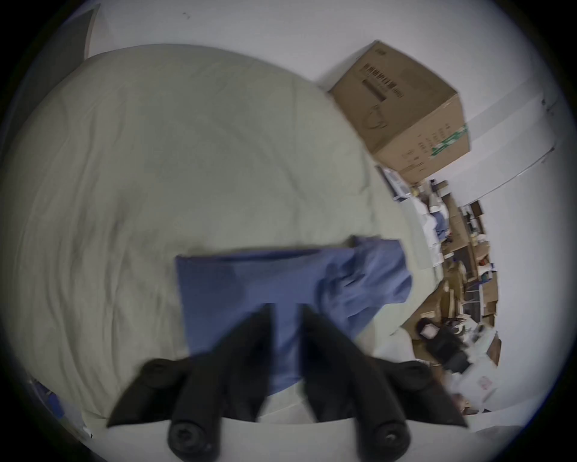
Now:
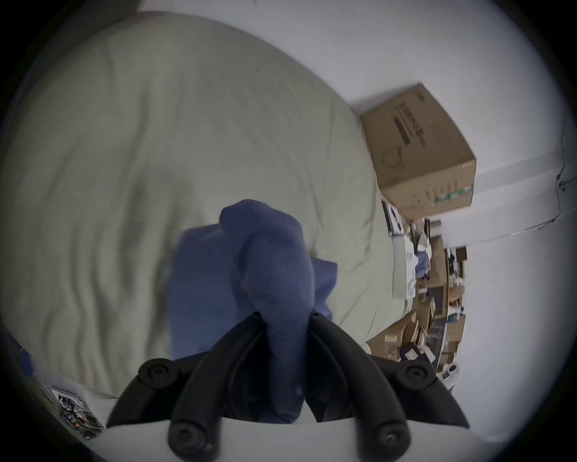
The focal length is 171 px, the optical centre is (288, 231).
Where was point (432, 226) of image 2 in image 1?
[440, 187]
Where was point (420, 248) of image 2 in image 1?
[433, 209]
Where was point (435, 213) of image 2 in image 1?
[438, 169]
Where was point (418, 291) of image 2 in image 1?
[445, 256]
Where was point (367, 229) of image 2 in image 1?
[365, 196]
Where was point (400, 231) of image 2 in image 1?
[406, 194]
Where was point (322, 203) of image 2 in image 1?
[298, 174]
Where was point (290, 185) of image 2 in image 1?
[250, 161]
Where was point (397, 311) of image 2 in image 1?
[427, 282]
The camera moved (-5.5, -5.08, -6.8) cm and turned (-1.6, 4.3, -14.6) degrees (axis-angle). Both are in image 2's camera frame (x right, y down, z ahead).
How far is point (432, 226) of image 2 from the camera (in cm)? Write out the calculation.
Match in image 1: (440, 187)
Lens distortion: too large to triangulate
Depth ≈ 199.5 cm
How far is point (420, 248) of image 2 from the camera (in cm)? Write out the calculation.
Match in image 1: (433, 209)
Lens distortion: too large to triangulate
Depth ≈ 87.9 cm
